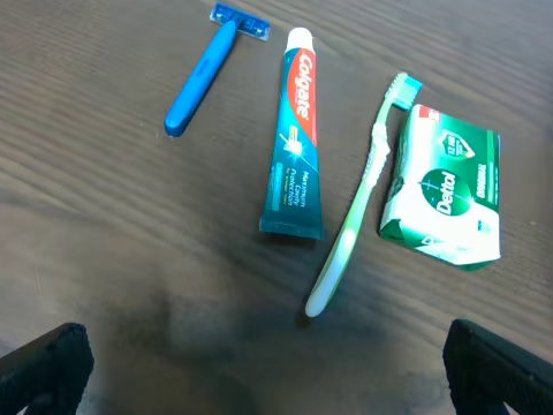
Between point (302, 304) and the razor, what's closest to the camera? point (302, 304)
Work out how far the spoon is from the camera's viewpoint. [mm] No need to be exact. no spoon in view
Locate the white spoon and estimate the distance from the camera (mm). white spoon not visible
